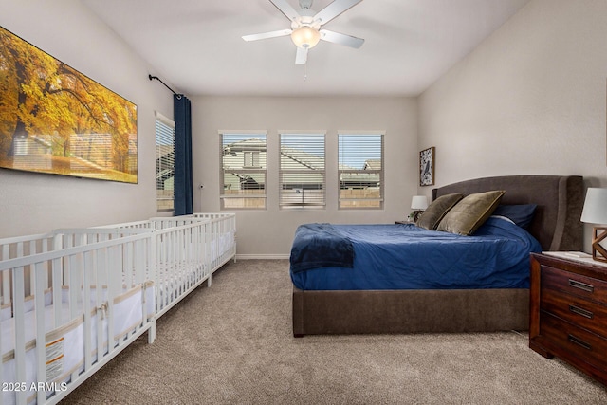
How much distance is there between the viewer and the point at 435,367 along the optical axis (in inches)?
57.6

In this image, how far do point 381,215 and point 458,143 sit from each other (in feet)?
4.95

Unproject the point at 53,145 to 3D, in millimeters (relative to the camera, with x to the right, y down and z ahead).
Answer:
(-1682, -383, 1800)

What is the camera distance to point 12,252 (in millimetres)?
1627

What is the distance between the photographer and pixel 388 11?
2.21 meters

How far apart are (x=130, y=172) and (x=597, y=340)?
356cm

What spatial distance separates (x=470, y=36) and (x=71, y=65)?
3463 millimetres

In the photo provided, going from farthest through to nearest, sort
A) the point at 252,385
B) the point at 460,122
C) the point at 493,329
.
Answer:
the point at 460,122 > the point at 493,329 > the point at 252,385

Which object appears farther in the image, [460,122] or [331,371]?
[460,122]

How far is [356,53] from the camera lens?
2869mm

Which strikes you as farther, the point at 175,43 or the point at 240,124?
the point at 240,124

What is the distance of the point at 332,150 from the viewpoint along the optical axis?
13.6 feet

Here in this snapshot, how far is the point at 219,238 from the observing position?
10.3 ft

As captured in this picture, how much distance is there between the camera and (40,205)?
1.78m

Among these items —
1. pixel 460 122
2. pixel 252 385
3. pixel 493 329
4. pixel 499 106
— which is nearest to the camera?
pixel 252 385

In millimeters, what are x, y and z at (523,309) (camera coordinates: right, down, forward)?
(1496, 730, 1821)

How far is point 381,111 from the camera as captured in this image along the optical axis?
4121mm

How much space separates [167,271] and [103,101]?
1.56m

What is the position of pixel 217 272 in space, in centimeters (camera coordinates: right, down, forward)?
(-108, 89, 338)

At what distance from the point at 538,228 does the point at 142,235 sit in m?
2.75

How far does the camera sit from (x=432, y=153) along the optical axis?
11.9ft

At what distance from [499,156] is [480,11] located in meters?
1.24

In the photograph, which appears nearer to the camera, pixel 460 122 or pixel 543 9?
pixel 543 9
